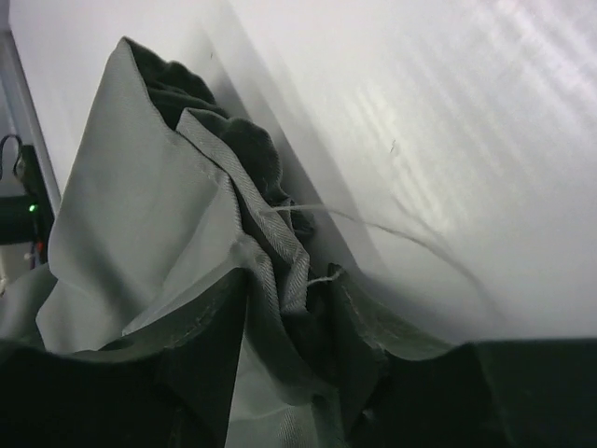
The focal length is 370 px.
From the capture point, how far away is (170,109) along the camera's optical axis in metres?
0.16

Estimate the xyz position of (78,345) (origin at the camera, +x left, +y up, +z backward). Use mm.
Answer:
(162, -87, -267)

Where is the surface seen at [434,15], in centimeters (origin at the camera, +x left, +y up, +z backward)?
(-3.8, 6.1, -10.5)

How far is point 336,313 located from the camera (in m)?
0.11

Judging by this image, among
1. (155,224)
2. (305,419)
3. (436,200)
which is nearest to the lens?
(436,200)

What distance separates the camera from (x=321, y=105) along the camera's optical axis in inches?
5.44

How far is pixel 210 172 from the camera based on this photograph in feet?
0.47

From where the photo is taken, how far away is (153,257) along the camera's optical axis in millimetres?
192

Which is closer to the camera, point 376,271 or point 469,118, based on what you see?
point 469,118

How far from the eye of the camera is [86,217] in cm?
22.8

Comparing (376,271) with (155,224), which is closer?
(376,271)

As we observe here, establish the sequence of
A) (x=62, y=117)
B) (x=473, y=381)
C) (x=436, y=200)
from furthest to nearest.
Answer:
1. (x=62, y=117)
2. (x=436, y=200)
3. (x=473, y=381)

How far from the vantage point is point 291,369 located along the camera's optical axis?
4.84 inches

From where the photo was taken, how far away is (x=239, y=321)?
0.12 m

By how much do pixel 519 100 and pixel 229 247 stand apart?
0.10 meters

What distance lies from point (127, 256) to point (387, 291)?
154 millimetres

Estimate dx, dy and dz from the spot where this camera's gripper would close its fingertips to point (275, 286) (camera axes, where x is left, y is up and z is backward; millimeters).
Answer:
(3, -1, 22)

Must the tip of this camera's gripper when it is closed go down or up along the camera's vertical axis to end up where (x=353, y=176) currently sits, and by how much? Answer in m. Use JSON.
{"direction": "up", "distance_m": 0.037}

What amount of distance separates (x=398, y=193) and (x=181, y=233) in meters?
0.10

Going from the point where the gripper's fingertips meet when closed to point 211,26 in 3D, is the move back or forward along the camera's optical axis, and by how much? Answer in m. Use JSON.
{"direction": "forward", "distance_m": 0.028}

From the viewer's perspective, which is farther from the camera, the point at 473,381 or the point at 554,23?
the point at 554,23

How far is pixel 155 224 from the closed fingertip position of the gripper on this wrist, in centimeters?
7.7

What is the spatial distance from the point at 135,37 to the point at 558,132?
243 millimetres

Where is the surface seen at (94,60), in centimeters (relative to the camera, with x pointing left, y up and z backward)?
(16.1, 13.1, -28.6)

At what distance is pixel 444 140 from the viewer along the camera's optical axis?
4.26 inches

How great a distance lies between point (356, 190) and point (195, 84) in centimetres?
9.8

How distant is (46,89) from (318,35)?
0.39 meters
